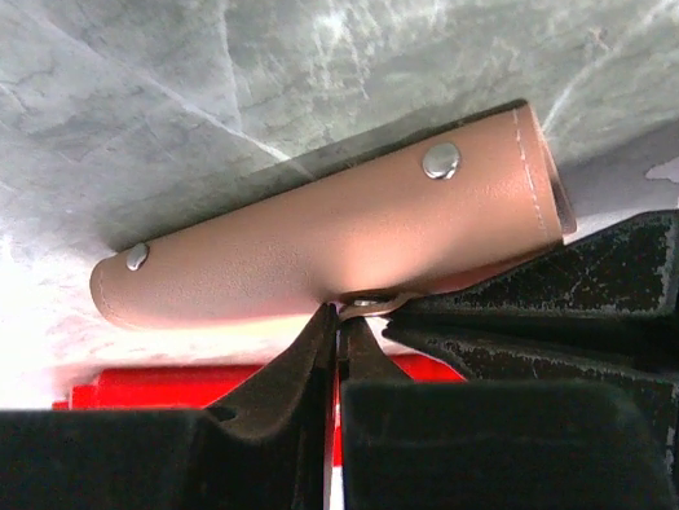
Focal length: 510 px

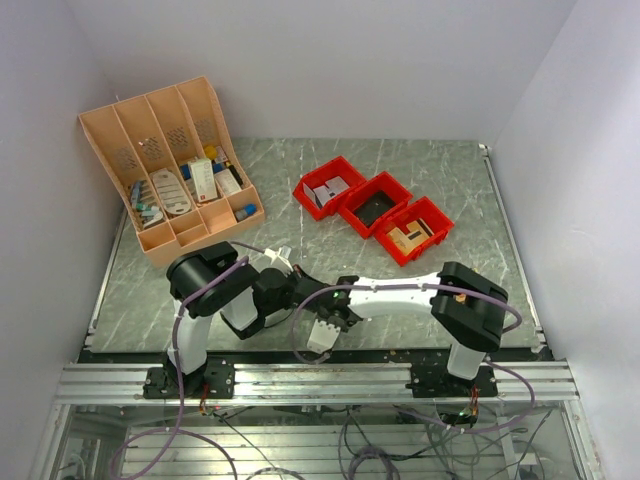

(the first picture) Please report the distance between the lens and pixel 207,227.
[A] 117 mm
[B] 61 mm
A
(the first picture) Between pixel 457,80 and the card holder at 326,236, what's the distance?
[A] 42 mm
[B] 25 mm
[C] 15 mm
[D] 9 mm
A
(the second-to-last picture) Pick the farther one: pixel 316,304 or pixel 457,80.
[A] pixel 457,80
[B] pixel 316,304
B
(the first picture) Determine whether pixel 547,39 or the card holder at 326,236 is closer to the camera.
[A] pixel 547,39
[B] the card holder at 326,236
A
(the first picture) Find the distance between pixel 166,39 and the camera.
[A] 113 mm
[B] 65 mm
B
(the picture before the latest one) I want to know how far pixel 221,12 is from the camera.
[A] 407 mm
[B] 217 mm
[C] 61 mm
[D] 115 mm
C
